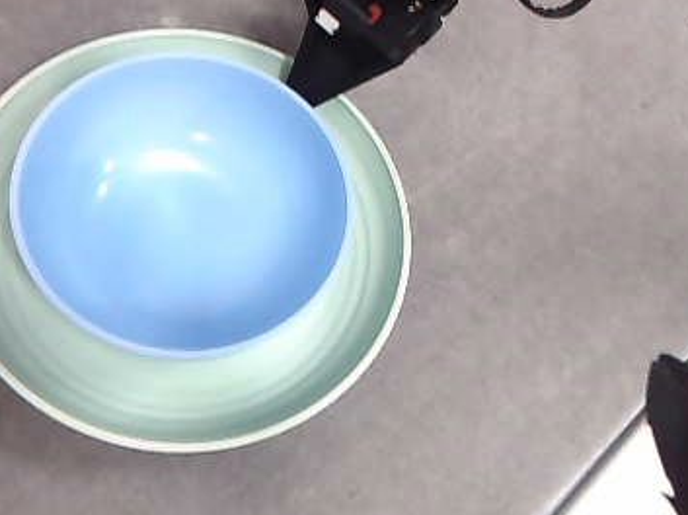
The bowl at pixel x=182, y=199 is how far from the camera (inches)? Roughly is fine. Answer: 16 inches
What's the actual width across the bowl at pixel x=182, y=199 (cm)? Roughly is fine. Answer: 14 centimeters
